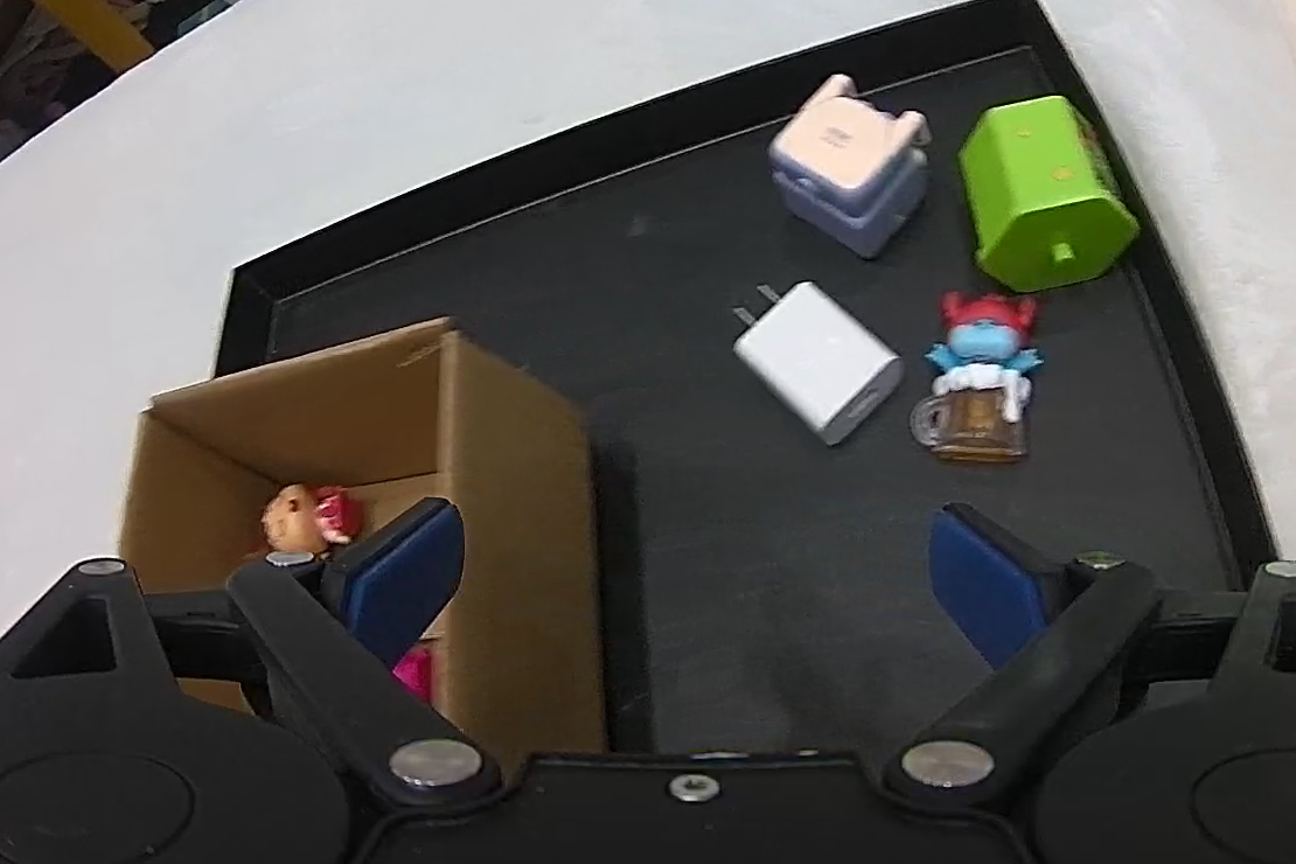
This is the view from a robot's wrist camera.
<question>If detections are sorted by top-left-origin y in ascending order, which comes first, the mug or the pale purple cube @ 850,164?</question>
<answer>the pale purple cube</answer>
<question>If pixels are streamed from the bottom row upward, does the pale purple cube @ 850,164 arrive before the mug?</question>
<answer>no</answer>
